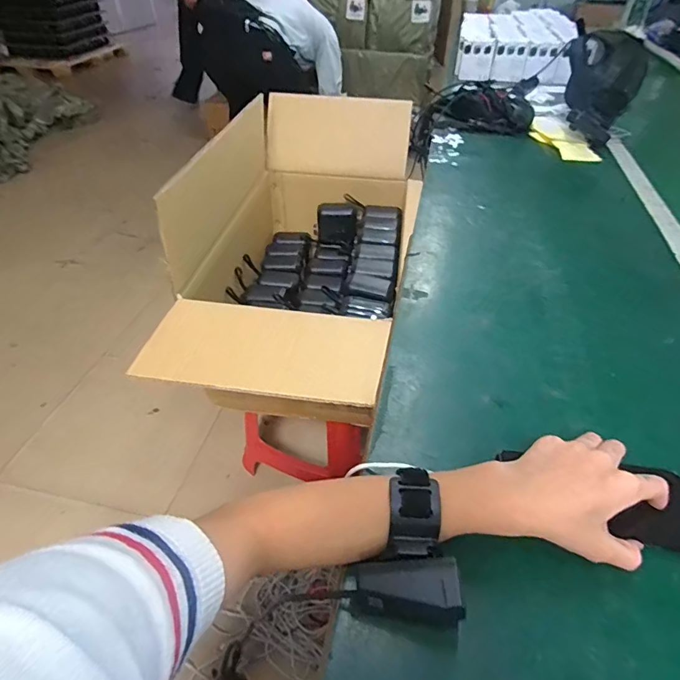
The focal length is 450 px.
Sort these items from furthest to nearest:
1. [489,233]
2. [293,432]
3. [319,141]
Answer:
1. [293,432]
2. [319,141]
3. [489,233]

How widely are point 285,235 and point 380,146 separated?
1.074 feet

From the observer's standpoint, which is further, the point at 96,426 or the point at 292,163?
the point at 96,426

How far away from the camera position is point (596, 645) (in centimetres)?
30.5

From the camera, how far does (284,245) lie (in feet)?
3.627

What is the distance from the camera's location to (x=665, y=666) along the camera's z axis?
299 mm

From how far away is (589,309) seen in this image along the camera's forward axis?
22.67 inches

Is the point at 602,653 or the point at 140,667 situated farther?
the point at 602,653

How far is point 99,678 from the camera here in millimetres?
153

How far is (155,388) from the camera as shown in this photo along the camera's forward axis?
4.653 ft

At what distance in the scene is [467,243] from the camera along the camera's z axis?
0.692m

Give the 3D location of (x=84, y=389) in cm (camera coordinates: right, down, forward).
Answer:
(-82.9, 16.1, 144.7)

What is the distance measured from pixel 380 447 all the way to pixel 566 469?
15.7cm

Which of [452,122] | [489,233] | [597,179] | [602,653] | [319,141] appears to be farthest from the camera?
[452,122]

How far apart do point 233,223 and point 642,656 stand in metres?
0.835

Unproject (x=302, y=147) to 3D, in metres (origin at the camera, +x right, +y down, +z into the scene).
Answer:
(-0.088, -0.449, 1.040)

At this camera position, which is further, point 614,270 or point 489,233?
point 489,233

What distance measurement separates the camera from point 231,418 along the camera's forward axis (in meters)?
1.418

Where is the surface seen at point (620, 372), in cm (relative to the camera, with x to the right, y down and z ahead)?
(30.9, 3.5, 49.1)

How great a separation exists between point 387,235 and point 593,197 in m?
0.401

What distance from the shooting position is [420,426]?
1.453 feet

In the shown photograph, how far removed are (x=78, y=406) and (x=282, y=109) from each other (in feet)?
3.567

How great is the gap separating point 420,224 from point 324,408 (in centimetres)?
36.0
